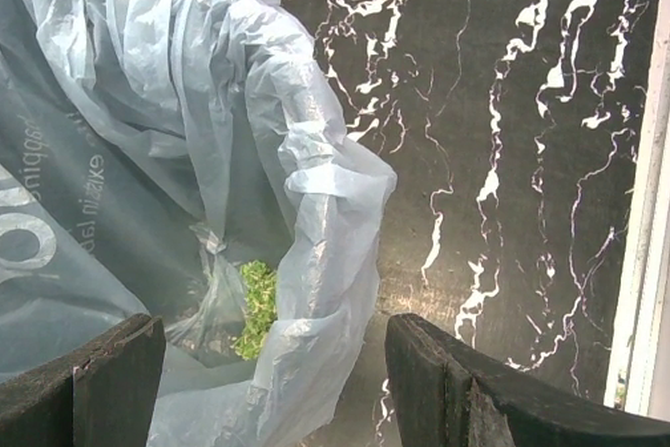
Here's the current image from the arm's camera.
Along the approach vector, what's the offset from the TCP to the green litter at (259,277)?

Roughly 18.0 centimeters ahead of the tips.

